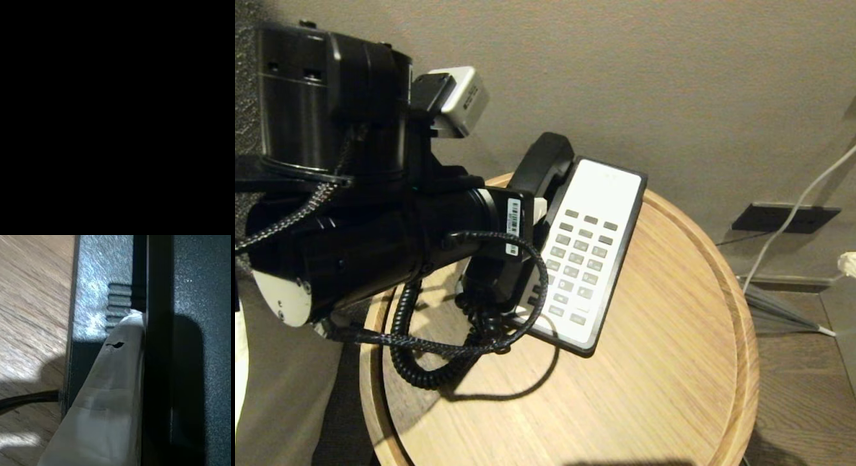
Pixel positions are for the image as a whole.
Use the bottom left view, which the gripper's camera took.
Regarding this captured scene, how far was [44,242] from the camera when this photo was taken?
0.686 feet

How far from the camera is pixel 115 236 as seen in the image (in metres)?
0.128

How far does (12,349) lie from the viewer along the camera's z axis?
8.03 inches

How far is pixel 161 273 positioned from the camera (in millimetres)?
99

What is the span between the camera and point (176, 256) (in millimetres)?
97

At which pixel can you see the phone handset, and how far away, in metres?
(218,306), 0.096 metres

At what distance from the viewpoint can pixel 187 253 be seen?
0.098 meters

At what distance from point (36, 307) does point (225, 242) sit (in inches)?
4.94

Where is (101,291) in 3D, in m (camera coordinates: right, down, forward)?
(-0.004, -0.021, 0.148)

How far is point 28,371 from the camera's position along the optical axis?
0.203 meters

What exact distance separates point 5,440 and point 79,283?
9.2 cm

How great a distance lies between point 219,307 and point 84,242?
0.054 meters

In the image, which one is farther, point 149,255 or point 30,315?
point 30,315

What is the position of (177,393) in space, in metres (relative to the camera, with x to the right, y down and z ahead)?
(0.015, 0.010, 0.091)

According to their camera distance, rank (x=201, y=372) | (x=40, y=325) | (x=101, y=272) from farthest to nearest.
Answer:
1. (x=40, y=325)
2. (x=101, y=272)
3. (x=201, y=372)

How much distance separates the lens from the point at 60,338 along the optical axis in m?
0.204

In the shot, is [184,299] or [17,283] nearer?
[184,299]

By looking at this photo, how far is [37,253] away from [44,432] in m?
0.088
